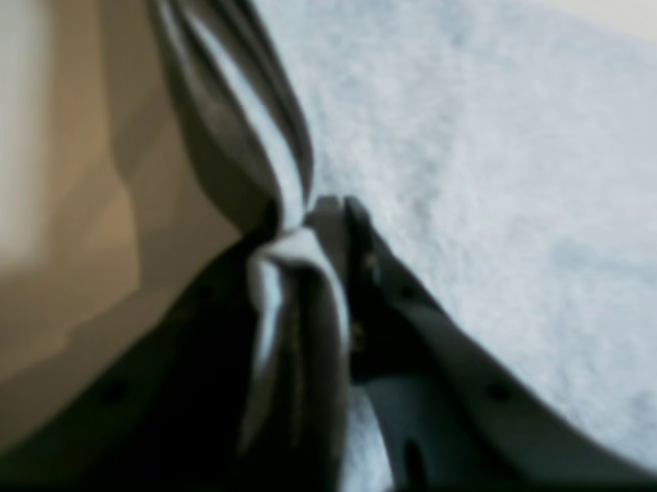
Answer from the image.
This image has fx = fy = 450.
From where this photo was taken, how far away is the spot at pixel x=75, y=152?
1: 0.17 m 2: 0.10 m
2

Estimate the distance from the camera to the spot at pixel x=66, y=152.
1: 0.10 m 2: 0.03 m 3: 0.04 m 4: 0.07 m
1

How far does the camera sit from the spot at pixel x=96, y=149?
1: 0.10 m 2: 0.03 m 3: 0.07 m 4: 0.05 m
1

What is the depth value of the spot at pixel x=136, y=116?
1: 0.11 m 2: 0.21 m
1

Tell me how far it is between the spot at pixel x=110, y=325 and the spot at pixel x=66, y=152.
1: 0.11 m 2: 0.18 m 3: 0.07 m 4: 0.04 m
4

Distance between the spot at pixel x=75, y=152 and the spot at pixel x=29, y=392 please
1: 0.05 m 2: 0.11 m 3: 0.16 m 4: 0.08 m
1

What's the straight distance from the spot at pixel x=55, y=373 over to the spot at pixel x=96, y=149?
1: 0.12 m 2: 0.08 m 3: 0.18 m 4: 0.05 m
4

